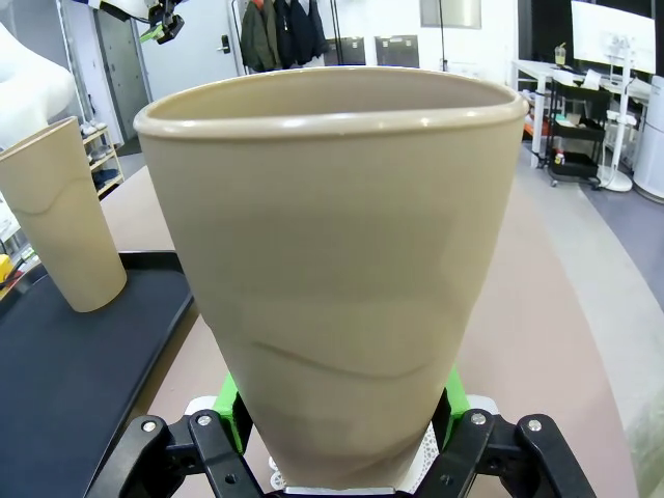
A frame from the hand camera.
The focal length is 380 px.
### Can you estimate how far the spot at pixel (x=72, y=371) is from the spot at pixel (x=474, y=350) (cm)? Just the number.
28.6

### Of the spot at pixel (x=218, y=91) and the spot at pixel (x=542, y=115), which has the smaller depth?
spot at pixel (x=218, y=91)

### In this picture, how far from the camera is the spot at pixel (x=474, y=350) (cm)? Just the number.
21.4

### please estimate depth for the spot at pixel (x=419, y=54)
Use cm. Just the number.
326.3

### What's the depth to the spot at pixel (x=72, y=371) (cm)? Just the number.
22.7

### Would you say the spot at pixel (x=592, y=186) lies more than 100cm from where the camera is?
Yes.

